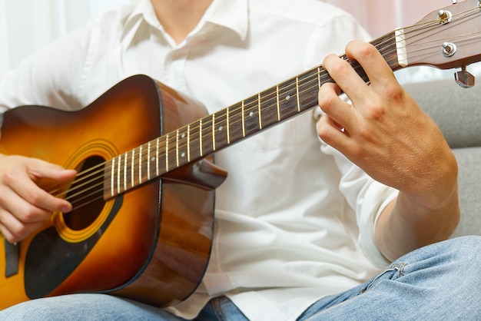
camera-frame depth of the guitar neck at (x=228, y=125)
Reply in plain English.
Roughly 4.3 feet from the viewpoint.
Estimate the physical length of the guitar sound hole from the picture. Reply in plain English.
My estimate is 0.4 feet.
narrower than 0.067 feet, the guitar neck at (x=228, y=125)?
No.
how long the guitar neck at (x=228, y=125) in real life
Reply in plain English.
I make the guitar neck at (x=228, y=125) about 1.4 feet.
